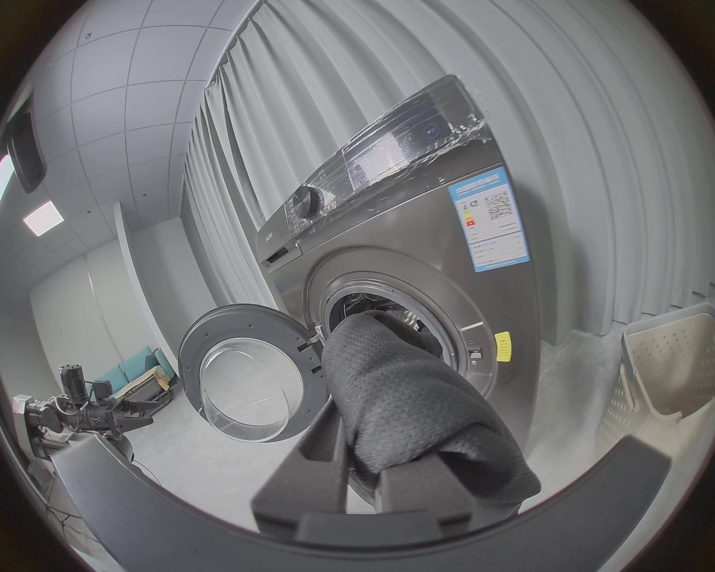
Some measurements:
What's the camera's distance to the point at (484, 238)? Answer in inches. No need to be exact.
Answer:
8 in.
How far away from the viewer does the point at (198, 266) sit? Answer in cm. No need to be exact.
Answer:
337 cm.
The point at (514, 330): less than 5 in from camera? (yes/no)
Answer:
No.
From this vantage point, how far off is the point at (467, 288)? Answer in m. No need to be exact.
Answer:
0.24 m.
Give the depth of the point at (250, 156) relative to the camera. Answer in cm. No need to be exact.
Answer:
112 cm.
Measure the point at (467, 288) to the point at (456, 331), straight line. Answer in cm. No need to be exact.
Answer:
8 cm.
